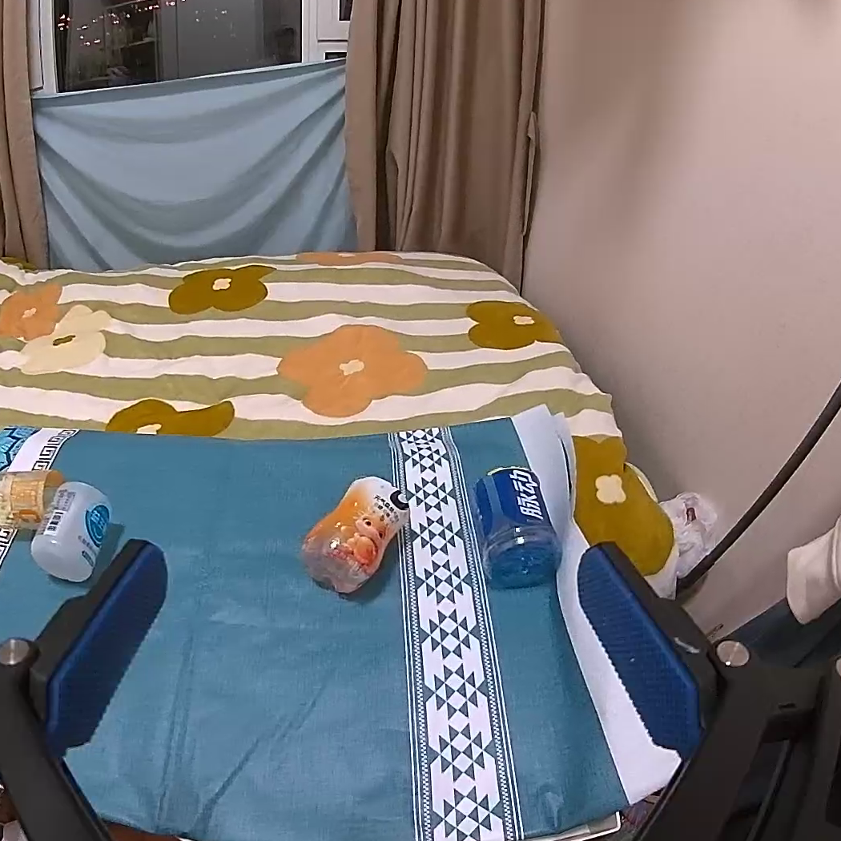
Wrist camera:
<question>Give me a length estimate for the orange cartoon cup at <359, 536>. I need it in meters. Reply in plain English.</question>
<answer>The object referred to as the orange cartoon cup at <359, 536> is roughly 0.100 m long.</answer>
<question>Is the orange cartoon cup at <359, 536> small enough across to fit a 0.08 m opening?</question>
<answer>Yes.</answer>
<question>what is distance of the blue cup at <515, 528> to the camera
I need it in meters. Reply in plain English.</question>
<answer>Measured from the camera, the blue cup at <515, 528> is 0.363 m away.</answer>
